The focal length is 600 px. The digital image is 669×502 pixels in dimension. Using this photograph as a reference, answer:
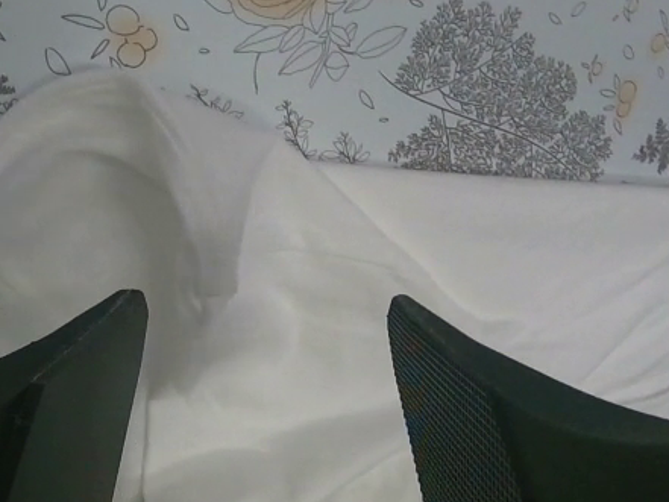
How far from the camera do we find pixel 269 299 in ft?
0.752

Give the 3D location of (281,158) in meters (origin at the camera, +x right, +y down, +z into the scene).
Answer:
(-0.019, -0.032, 0.208)

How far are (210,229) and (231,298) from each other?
0.030 m

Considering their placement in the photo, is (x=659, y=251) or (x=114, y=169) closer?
(x=114, y=169)

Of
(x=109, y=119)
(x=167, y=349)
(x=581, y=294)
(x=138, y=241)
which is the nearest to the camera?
(x=109, y=119)

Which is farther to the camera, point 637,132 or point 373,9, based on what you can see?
point 637,132

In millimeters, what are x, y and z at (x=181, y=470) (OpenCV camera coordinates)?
(-64, 91, 242)

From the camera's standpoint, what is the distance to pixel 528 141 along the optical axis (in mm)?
261

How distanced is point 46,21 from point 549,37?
188 mm

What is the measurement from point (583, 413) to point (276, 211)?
0.149 metres

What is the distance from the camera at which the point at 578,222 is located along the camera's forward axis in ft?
0.971

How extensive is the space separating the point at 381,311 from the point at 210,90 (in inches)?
4.77

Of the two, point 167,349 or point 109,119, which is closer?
point 109,119

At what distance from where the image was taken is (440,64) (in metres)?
0.224

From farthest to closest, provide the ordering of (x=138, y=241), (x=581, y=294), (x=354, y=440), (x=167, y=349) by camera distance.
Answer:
(x=581, y=294)
(x=354, y=440)
(x=167, y=349)
(x=138, y=241)

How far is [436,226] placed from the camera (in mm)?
254

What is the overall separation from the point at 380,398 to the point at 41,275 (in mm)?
162

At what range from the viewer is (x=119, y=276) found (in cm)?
19.6

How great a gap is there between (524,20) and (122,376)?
0.198m

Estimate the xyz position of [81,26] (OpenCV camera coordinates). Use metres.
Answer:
(-0.072, -0.064, 0.161)

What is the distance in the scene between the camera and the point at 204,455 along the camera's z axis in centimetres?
24.4

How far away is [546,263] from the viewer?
11.70 inches

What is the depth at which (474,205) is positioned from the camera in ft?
0.851
